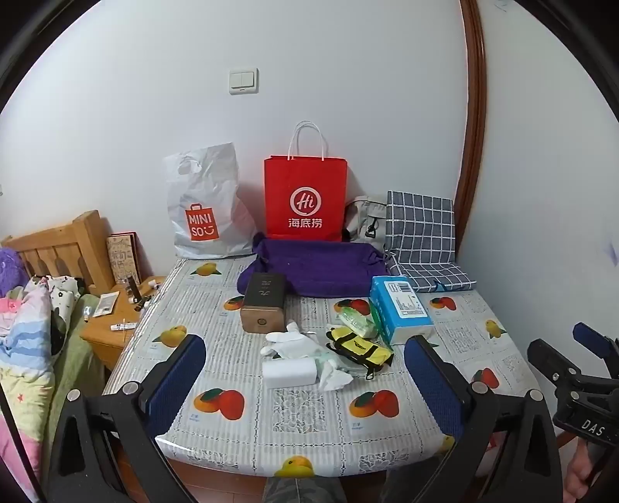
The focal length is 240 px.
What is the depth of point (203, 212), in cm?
55.3
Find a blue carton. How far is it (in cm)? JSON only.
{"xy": [405, 318], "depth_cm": 41.5}
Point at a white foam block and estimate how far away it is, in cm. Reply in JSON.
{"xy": [280, 372], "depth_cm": 33.5}
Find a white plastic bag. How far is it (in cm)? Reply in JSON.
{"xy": [211, 222], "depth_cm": 57.2}
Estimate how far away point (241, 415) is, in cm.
30.1
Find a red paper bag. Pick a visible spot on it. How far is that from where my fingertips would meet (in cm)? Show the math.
Where the fingertips would meet: pixel (305, 330), depth ≈ 13.1 cm
Red paper bag: pixel (304, 189), depth ≈ 62.8 cm
Ahead = object depth - fingertip depth = 62.8 - 13.1 = 49.7 cm
Right of the fingertips ≈ -0.4 cm
Down from the fingertips ≈ -25.2 cm
Straight-line distance = √(ahead² + right² + down²) = √(49.7² + (-0.4)² + (-25.2)²) = 55.7 cm
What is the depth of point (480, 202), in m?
0.677
